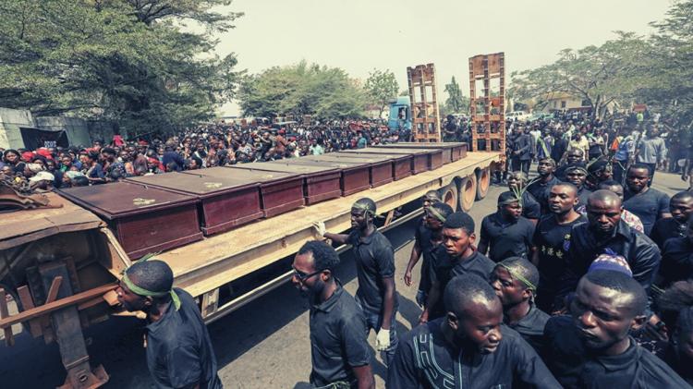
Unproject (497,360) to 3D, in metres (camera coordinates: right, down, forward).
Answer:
(0.73, 0.80, 1.59)

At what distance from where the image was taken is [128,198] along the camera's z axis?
354cm

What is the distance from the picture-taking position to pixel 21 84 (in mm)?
13398

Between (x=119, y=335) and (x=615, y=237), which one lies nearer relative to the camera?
(x=615, y=237)

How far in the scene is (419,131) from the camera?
1308 centimetres

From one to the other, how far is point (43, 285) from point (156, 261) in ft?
5.06

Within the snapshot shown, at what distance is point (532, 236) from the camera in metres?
3.53

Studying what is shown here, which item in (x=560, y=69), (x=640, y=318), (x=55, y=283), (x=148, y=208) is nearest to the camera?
(x=640, y=318)

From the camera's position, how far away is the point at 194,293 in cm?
292

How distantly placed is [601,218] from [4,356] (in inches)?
259

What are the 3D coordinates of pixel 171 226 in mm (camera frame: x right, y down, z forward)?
(-1812, 335, 3408)

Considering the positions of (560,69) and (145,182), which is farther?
(560,69)

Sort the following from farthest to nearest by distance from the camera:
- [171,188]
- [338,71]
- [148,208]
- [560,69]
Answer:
[338,71]
[560,69]
[171,188]
[148,208]

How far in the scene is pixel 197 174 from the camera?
17.2 feet

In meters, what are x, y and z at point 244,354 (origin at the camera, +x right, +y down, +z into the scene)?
(-1.21, 1.89, 3.90)

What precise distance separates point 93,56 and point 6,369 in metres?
15.6

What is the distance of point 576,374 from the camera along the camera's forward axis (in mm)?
1658

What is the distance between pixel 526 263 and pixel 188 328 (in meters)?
2.21

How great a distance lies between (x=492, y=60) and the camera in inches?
421

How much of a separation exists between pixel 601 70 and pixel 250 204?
1412 inches

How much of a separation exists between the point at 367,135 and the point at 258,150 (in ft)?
34.5

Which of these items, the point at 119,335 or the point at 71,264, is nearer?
the point at 71,264

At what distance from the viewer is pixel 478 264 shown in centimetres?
267
